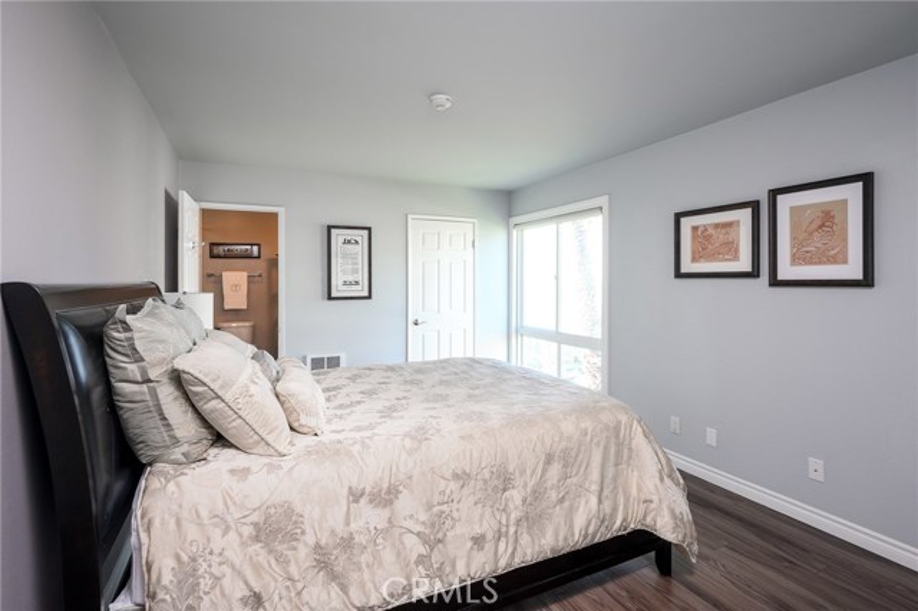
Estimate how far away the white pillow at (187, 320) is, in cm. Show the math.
Edge pixels: (176, 298), (203, 340)
True size ≈ 20.8 cm
Size in pixels = √((203 - 176)² + (340 - 298)²) = 50 px
Focal length ≈ 460 px
Distance from the camera = focal length × true size / size in pixels = 460 × 20.8 / 50 = 191.4 cm
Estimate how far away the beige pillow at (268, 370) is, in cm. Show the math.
Edge pixels: (256, 349), (278, 380)
True size ≈ 18.2 cm
Size in pixels = √((278 - 256)² + (380 - 349)²) = 38 px
Distance from the camera = focal length × true size / size in pixels = 460 × 18.2 / 38 = 220.3 cm
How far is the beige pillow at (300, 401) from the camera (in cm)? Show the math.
Edge pixels: (284, 357), (317, 435)
True size ≈ 32.3 cm
Size in pixels = √((317 - 284)² + (435 - 357)²) = 85 px
Distance from the camera = focal length × true size / size in pixels = 460 × 32.3 / 85 = 174.8 cm
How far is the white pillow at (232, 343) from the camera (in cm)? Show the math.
Edge pixels: (206, 330), (256, 352)
True size ≈ 26.4 cm
Size in pixels = √((256 - 206)² + (352 - 330)²) = 55 px
Distance from the camera = focal length × true size / size in pixels = 460 × 26.4 / 55 = 220.8 cm
